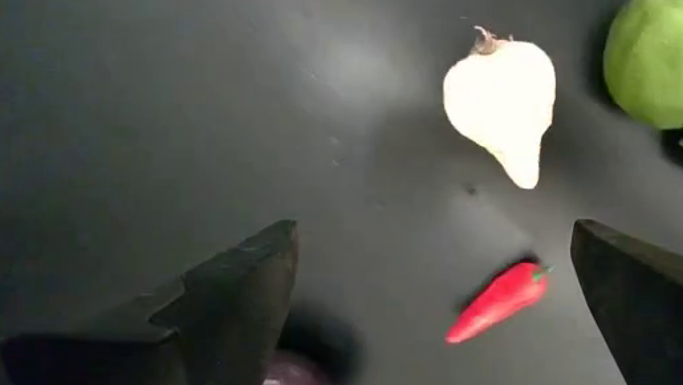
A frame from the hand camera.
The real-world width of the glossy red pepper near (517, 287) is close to 0.016 metres.
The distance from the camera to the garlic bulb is 0.156 metres.
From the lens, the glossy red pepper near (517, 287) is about 0.191 metres away.
